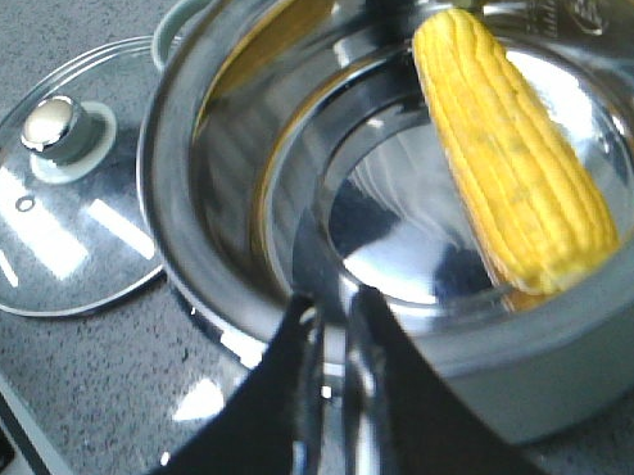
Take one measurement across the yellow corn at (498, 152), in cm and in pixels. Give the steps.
Actual size ≈ 4.6 cm
Endpoints: (452, 171), (558, 128)
Apparent size = √((558 − 452)² + (171 − 128)²) = 114 px
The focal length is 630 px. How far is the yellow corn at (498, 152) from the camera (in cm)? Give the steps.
Distance = focal length × actual size ÷ apparent size = 630 × 4.6 ÷ 114 = 25.4 cm
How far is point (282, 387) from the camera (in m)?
0.081
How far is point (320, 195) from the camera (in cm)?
34.5
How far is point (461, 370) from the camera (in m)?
0.190
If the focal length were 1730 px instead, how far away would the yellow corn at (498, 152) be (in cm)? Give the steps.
Distance = focal length × actual size ÷ apparent size = 1730 × 4.6 ÷ 114 = 69.8 cm
